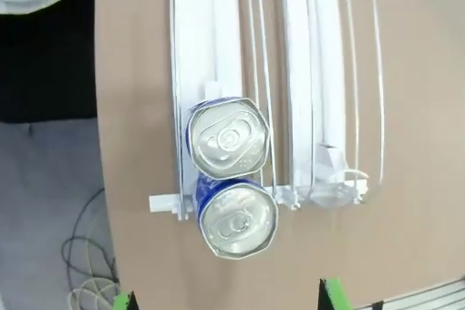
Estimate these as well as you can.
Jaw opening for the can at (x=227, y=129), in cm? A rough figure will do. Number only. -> 5
